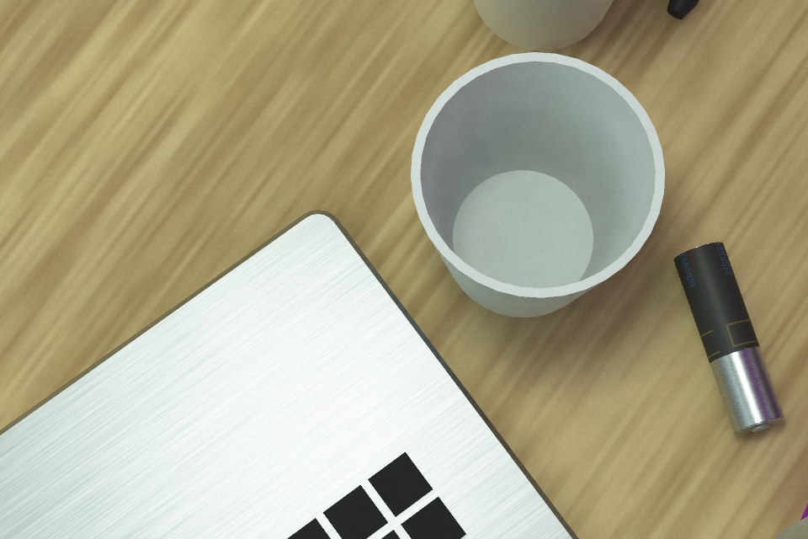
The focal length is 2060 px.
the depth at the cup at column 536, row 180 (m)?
0.738 m, roughly.
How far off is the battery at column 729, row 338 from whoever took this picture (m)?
0.711 m.
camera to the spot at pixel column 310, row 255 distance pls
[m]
The depth is 0.724 m.
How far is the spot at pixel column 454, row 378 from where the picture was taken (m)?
Estimated at 0.715 m.
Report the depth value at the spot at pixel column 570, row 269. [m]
The spot at pixel column 570, row 269 sits about 0.731 m away.
